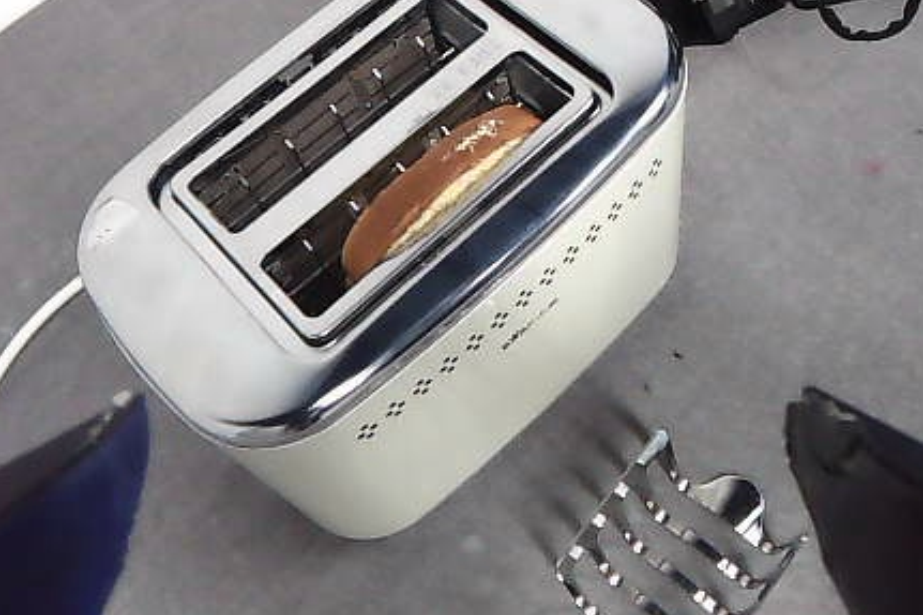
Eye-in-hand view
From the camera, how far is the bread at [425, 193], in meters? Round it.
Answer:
0.37 m
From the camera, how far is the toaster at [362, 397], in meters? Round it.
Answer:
0.35 m
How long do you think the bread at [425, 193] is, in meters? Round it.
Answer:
0.10 m
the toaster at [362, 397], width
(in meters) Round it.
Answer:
0.24 m
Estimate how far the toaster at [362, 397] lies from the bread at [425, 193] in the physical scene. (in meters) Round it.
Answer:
0.08 m
